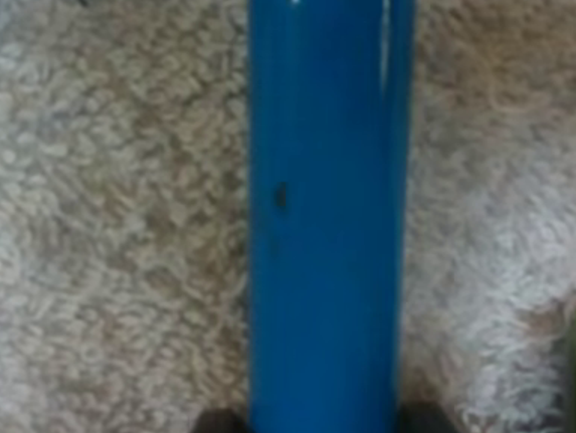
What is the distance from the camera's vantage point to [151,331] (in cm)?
11.7

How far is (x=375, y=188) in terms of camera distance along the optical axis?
86mm

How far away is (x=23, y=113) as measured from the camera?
10.9 centimetres

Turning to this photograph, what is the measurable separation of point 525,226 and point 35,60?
63 millimetres

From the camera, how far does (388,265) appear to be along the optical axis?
8.9 cm

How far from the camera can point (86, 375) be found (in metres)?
0.119

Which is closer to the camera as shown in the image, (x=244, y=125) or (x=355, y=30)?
(x=355, y=30)

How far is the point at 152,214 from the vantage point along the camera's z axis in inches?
4.46

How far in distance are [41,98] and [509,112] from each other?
0.185 feet

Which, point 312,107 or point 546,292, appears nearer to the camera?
point 312,107

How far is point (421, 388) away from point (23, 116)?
6.1cm

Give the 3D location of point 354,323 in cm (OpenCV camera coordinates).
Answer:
(0.6, 1.0, 8.9)

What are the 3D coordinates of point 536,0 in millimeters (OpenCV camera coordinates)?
(29, -25, 108)

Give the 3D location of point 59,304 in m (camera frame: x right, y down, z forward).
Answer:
(-0.029, 0.011, 0.116)

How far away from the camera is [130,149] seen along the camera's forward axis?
11.1cm

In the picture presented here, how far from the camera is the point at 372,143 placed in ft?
0.277

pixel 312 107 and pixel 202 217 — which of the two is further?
pixel 202 217

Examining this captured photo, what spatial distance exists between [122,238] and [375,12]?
4.8 centimetres

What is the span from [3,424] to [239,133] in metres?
0.049

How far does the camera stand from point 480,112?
0.111 m
